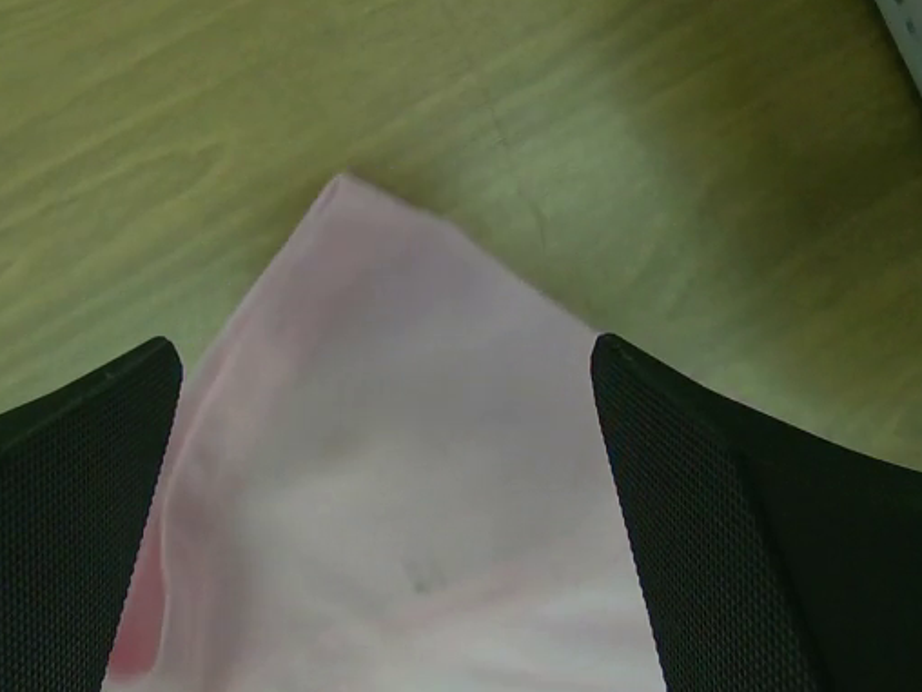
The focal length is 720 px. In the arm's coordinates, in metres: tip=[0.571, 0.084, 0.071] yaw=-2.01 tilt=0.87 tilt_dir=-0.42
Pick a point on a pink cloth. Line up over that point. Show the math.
Pink cloth: at (387, 511)
Going straight down, the gripper lands at: (392, 331)
Offset right in the image ≈ -0.003 m
Offset up in the image ≈ -0.051 m
Image right, in the arm's axes = (cos(yaw), sin(yaw)) = (cos(-2.01), sin(-2.01)) = (-0.425, -0.905)
Image up, in the arm's axes = (-sin(yaw), cos(yaw)) = (0.905, -0.425)
Move = offset right · image right + offset up · image up = -0.003 · (-0.425, -0.905) + (-0.051) · (0.905, -0.425) = (-0.045, 0.024) m
Goal = tip + move = (0.571, 0.084) + (-0.045, 0.024) = (0.526, 0.108) m
Distance to move = √((-0.045)² + 0.024²) = 0.051 m
Lined up already (within 0.02 m)? 0.051 ≥ 0.02, so no
